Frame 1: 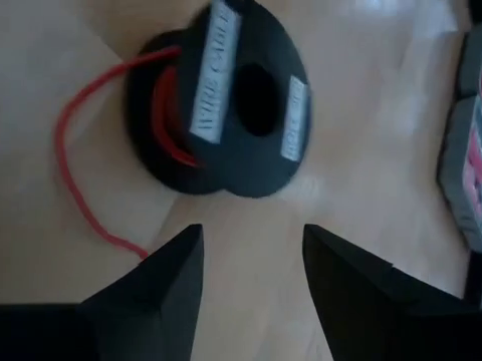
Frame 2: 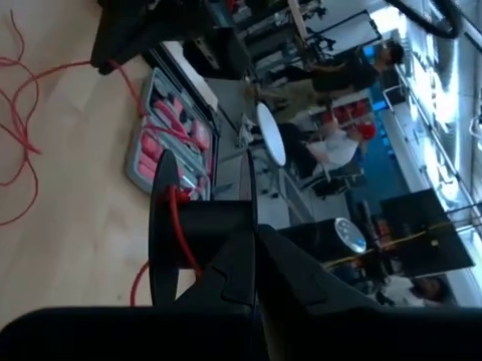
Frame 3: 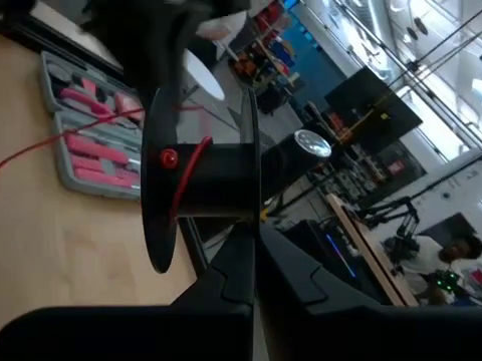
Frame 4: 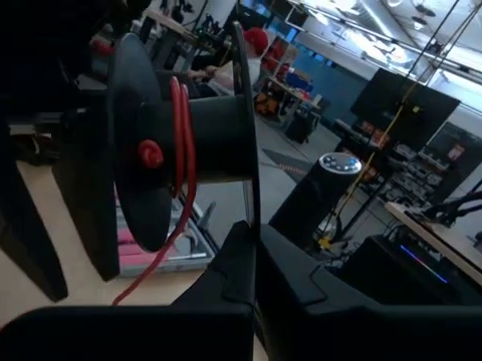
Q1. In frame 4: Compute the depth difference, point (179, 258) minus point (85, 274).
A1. About 10.3 centimetres

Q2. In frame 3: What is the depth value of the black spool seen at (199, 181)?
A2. About 11.7 centimetres

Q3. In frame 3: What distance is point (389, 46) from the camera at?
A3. About 460.3 centimetres

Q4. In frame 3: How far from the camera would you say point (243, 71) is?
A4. About 518.6 centimetres

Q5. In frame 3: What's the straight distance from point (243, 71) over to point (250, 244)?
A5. About 539.0 centimetres

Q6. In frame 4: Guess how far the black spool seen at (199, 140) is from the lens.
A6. About 10.7 centimetres

